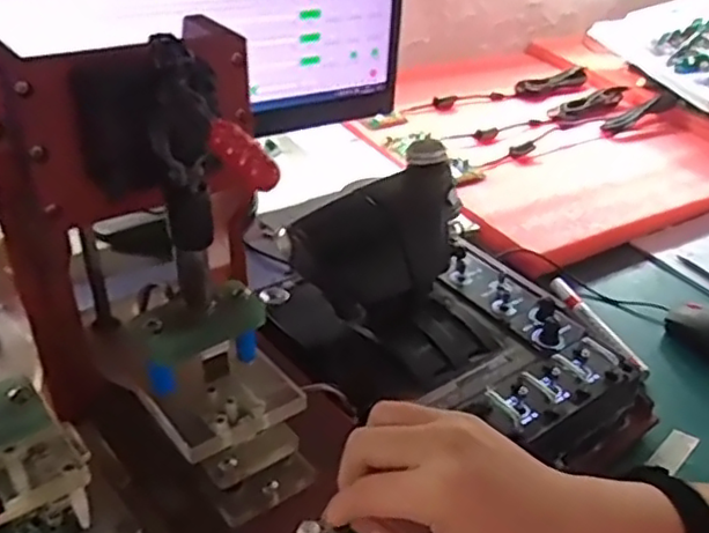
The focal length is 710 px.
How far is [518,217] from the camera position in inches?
28.42

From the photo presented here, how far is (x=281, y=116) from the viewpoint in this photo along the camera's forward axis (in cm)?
73.4

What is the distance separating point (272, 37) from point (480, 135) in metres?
0.30

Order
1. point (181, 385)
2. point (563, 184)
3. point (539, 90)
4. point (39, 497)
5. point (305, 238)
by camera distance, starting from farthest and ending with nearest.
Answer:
point (539, 90) > point (563, 184) > point (305, 238) > point (181, 385) > point (39, 497)

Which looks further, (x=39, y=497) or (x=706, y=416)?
(x=706, y=416)

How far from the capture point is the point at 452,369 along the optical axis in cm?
48.0

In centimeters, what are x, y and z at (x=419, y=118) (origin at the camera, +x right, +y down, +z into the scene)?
(8.3, -18.6, 91.0)

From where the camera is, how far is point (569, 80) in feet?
3.38

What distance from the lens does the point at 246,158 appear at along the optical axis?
27.8 centimetres

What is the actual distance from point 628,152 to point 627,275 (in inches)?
10.52

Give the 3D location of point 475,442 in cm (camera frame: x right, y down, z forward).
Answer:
(5.4, 7.8, 31.0)

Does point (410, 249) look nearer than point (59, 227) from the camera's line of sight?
No

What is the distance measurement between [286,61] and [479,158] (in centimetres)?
27.7

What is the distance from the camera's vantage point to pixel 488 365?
1.580 feet

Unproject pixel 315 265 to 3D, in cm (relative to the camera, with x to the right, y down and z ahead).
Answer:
(-2.5, 0.0, 49.1)

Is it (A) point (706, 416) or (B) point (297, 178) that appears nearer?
(A) point (706, 416)

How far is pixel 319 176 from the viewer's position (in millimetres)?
892

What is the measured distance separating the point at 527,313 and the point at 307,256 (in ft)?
0.56

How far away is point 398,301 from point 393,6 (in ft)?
1.18

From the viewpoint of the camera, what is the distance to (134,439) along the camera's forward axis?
39.4cm

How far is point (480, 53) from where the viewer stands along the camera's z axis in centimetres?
108.6

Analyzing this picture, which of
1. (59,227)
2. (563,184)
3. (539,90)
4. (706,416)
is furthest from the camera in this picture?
(539,90)

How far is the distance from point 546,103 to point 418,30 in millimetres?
216
